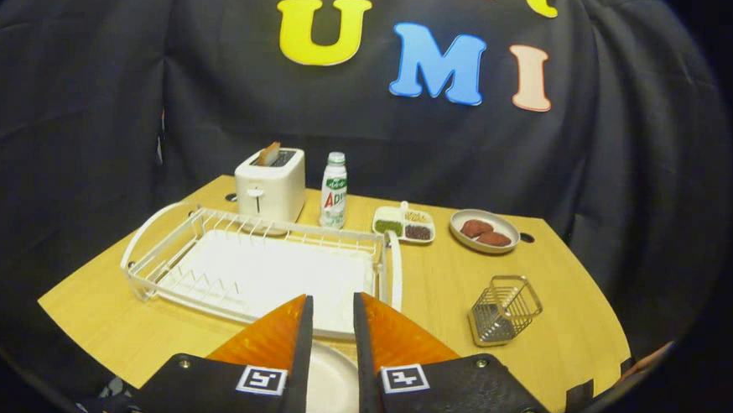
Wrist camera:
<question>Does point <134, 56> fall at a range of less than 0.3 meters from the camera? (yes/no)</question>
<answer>no</answer>
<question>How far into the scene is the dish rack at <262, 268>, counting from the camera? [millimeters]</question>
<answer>479 millimeters</answer>
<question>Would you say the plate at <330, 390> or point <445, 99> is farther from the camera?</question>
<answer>point <445, 99></answer>
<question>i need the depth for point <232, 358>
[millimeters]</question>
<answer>75 millimeters</answer>
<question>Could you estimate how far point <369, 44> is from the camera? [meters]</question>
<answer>0.782 meters</answer>
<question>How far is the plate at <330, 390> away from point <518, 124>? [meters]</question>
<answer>1.058 meters</answer>
